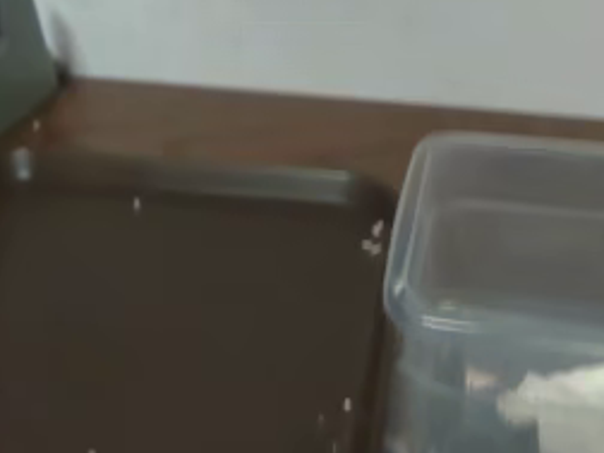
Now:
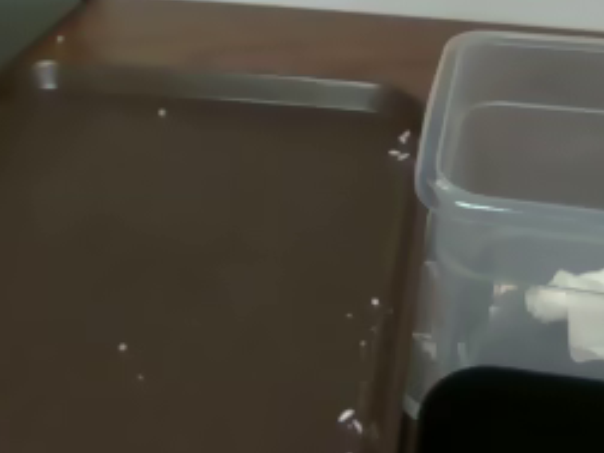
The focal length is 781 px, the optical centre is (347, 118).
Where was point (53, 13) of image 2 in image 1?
[30, 98]
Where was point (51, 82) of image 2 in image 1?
[26, 172]
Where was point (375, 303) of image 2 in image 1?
[346, 405]
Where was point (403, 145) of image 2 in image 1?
[376, 237]
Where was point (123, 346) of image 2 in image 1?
out of view
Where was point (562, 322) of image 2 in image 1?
[531, 428]
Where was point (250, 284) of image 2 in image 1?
[222, 386]
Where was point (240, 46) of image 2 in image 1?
[217, 132]
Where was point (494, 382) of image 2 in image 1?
out of view
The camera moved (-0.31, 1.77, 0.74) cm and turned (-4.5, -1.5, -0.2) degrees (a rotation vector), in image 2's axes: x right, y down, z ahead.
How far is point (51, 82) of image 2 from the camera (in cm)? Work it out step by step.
Match in image 1: (26, 172)
Lens distortion: small
With the camera's turn undone = (26, 172) rotated by (4.5, 1.5, 0.2) degrees = (50, 109)
Disparity in y = 109 - 82 = 27 px
Pixels from centre = 109 - 118 = -9 px
Depth = (focal length * move down - pixels from centre * move ahead) / disparity = (781 * 1.77 - (-9) * 0.74) / 27 = (1382.37 - (-6.66)) / 27 = 1389.03 / 27 = 51.4 cm
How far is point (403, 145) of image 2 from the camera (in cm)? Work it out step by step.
Match in image 1: (376, 237)
Lens distortion: small
With the camera's turn undone = (376, 237) rotated by (4.5, 1.5, 0.2) degrees = (396, 175)
Disparity in y = 175 - 145 = 30 px
Pixels from centre = 175 - 118 = 57 px
Depth = (focal length * move down - pixels from centre * move ahead) / disparity = (781 * 1.77 - 57 * 0.74) / 30 = (1382.37 - 42.18) / 30 = 1340.19 / 30 = 44.7 cm
